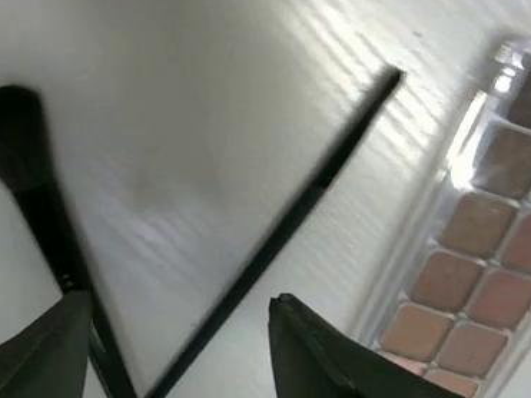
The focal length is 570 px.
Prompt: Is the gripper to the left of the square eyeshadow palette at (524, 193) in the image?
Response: Yep

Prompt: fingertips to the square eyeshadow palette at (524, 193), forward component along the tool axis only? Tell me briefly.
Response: 3.6 cm or so.

